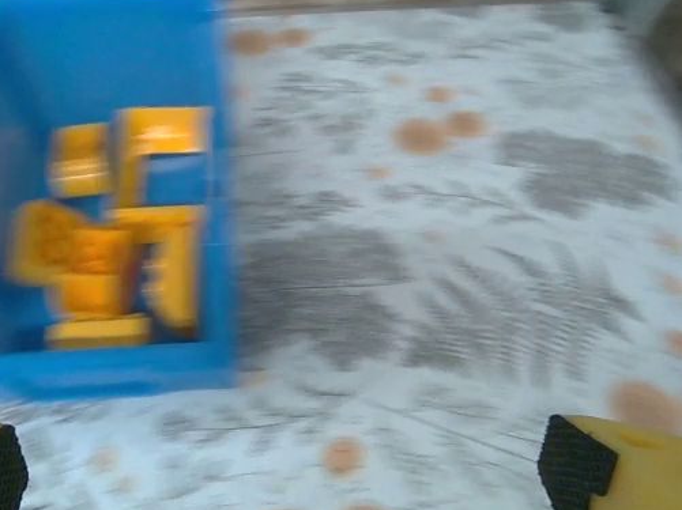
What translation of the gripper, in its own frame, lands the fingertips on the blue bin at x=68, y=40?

left by 13.8 cm, up by 4.5 cm and forward by 30.9 cm

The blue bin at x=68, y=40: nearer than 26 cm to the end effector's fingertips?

no

